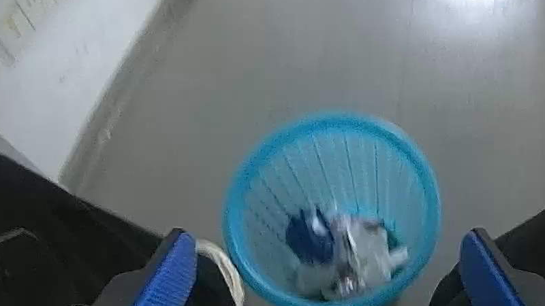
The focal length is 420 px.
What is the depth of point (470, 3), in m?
1.03
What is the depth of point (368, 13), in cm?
106.3
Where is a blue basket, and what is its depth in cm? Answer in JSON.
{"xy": [347, 162], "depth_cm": 63.2}
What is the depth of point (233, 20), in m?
1.15
